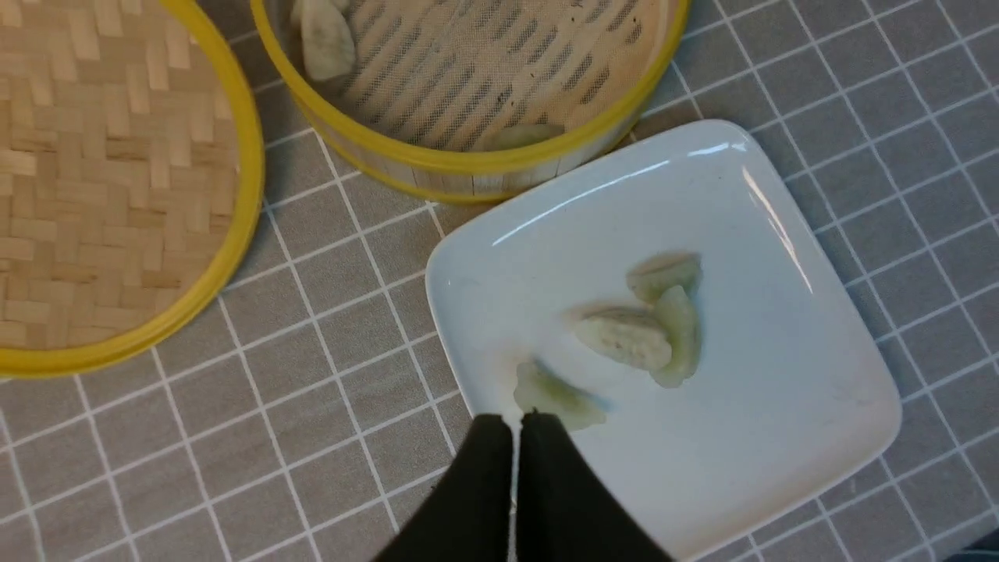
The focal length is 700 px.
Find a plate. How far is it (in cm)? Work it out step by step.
Position in the image: (712, 453)
Edges: (561, 177), (755, 527)
Apparent size = √((755 - 561)² + (527 - 177)²) = 400 px
Actual size ≈ 24.1 cm
Depth = focal length · actual size / apparent size = 700 · 24.1 / 400 = 42.2 cm
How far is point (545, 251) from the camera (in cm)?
44.8
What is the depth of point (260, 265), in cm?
44.8
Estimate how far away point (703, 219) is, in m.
0.457
